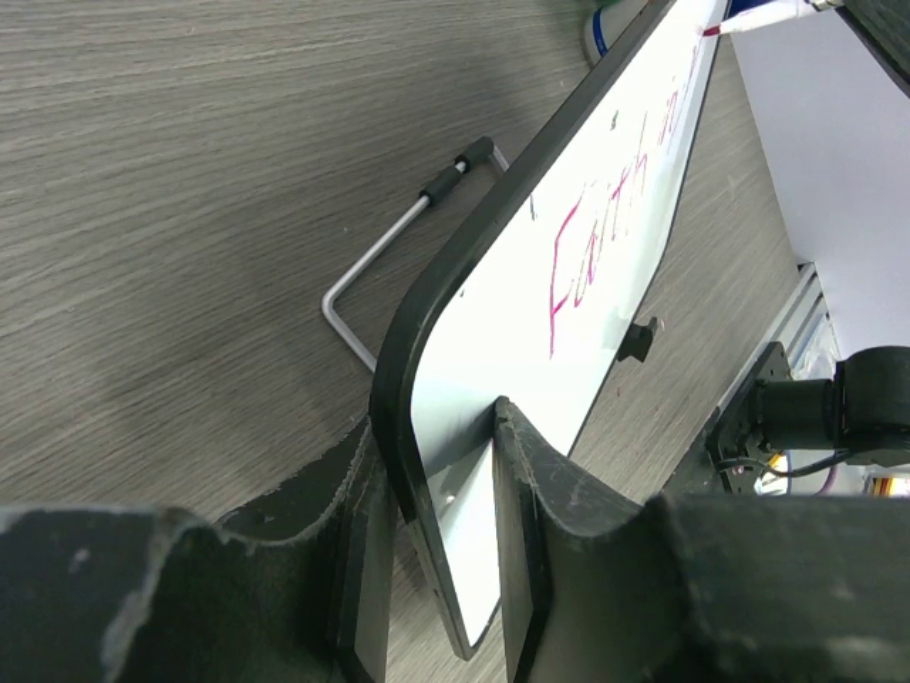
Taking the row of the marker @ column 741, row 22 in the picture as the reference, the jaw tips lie below it.
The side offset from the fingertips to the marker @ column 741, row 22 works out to 13cm to the right.
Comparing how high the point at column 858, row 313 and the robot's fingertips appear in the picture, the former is higher.
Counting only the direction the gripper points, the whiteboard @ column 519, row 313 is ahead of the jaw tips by 1cm.
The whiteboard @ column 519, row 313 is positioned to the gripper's right.
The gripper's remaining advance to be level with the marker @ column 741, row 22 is 17cm.
